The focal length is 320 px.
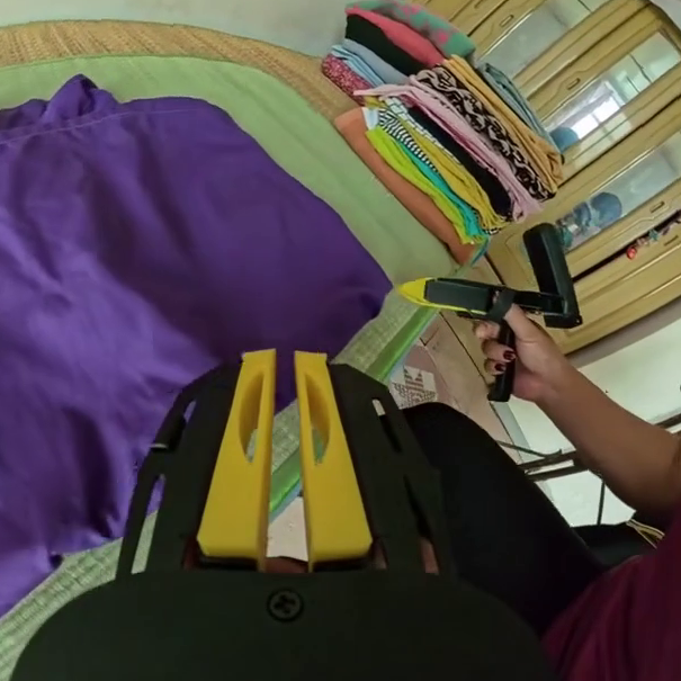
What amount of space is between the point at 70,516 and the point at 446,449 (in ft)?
1.573

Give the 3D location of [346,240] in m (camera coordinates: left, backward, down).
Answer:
(-0.012, -0.492, -0.158)

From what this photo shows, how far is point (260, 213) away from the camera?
40.9cm

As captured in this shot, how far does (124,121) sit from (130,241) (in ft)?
0.907

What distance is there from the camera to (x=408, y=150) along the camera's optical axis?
0.796 m

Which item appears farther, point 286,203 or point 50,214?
point 286,203

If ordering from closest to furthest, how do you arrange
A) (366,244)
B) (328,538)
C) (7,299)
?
(328,538), (7,299), (366,244)

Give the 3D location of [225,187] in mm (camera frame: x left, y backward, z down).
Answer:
(153, -397, -218)

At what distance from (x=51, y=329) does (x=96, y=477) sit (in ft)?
0.435

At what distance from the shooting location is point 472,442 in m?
0.495

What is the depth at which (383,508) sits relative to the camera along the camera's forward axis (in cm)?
6.9

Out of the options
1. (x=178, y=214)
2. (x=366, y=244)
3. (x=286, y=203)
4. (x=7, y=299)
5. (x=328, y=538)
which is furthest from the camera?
(x=366, y=244)

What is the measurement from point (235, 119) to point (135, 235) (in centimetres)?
49.7

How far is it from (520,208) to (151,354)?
908 millimetres

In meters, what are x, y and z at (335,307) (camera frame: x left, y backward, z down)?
(0.005, -0.413, -0.043)

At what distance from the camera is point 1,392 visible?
0.150 metres

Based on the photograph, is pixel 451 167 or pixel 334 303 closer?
pixel 334 303

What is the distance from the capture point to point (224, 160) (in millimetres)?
436

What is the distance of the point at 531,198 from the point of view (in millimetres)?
731

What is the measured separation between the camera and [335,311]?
41.1 cm

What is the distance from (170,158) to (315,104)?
31.57 inches

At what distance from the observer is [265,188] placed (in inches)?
17.73
